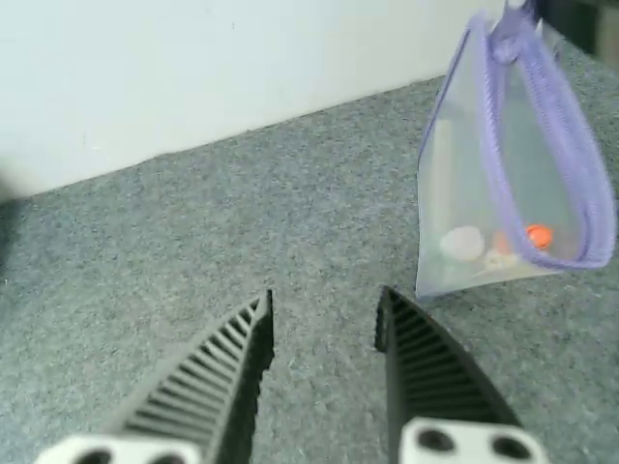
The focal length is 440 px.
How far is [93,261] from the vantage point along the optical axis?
45.6cm

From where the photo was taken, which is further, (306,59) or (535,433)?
(306,59)

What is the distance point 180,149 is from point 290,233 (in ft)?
0.625

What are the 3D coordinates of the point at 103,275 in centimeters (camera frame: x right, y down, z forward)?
(-20.8, 4.3, 44.5)

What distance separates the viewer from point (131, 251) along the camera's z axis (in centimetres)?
45.6

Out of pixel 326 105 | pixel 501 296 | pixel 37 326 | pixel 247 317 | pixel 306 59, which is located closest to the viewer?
pixel 247 317

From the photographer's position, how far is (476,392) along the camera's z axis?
85 millimetres

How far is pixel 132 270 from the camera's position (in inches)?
17.44

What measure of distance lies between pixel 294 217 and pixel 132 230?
6.98 inches

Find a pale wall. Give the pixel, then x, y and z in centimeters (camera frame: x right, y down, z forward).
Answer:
(193, 68), at (-11.8, -17.1, 45.3)

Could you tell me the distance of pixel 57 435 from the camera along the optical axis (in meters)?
0.364

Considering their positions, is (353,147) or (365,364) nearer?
(365,364)

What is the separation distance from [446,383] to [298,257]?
0.336 metres

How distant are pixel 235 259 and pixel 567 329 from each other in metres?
0.295

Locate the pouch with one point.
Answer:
[503,163]

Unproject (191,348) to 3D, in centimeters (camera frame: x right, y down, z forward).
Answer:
(-2.8, 2.7, 10.4)

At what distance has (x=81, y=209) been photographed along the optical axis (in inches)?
19.60

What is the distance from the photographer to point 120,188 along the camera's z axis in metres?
0.506

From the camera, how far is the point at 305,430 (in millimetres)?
338
